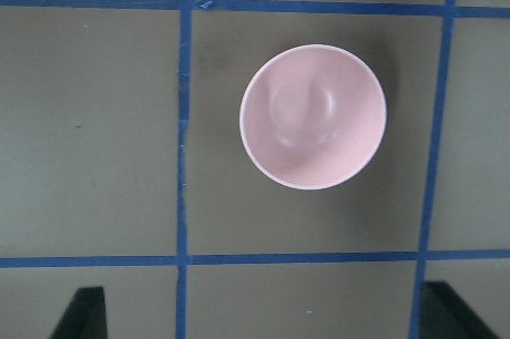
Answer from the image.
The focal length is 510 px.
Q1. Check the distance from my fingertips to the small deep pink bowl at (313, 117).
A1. Around 0.32 m

